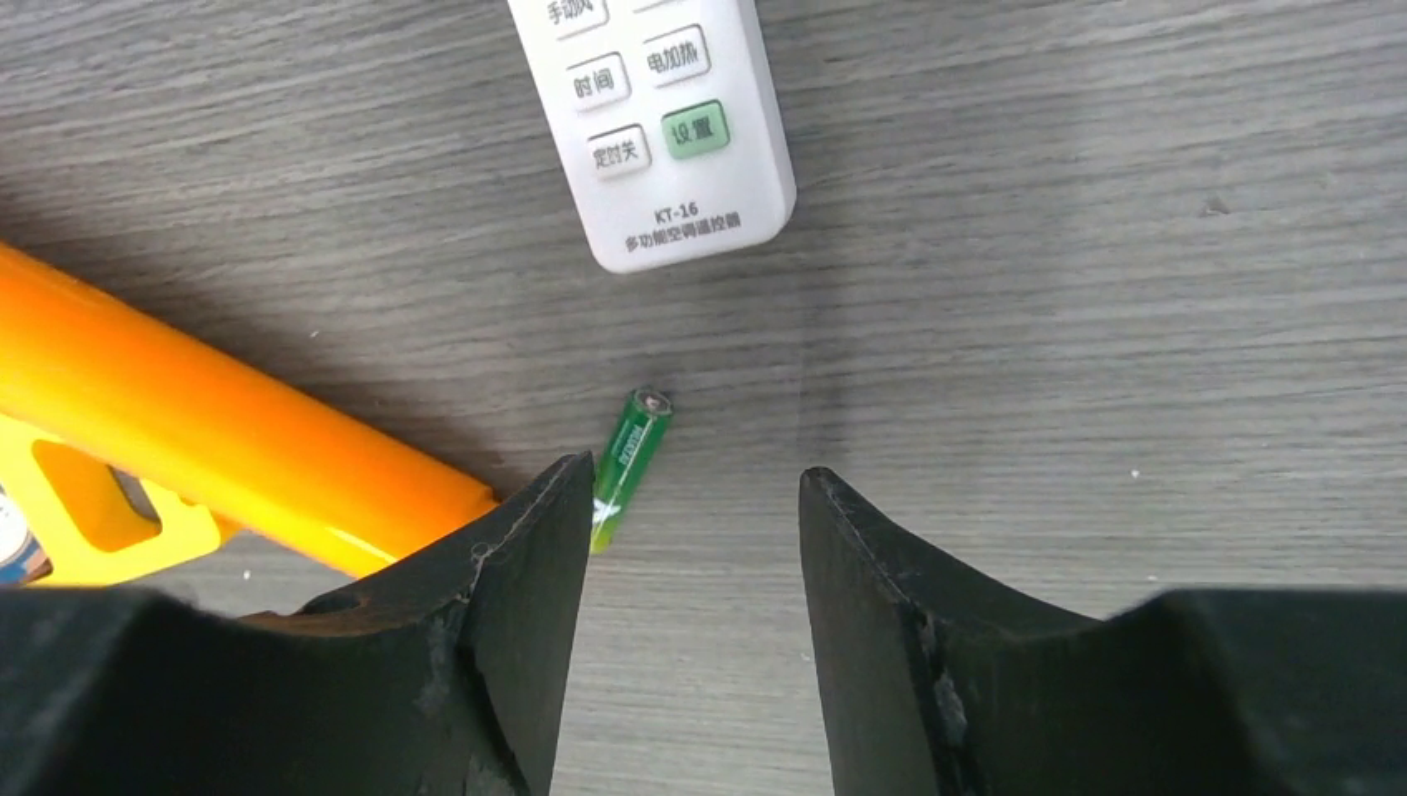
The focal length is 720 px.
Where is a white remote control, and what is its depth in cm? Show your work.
Location: (652, 73)
Opposite edges: (554, 140), (774, 90)
Size in pixels = √((774 − 554)² + (140 − 90)²) = 226 px
Actual size ≈ 3.7 cm
Depth = focal length × actual size ÷ size in pixels = 720 × 3.7 ÷ 226 = 11.8 cm
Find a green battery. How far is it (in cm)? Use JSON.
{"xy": [647, 413], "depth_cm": 15.1}
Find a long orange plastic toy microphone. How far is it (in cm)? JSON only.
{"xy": [125, 398], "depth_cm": 15.2}
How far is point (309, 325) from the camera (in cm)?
17.1
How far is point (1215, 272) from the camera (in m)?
0.122
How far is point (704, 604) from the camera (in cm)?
18.0
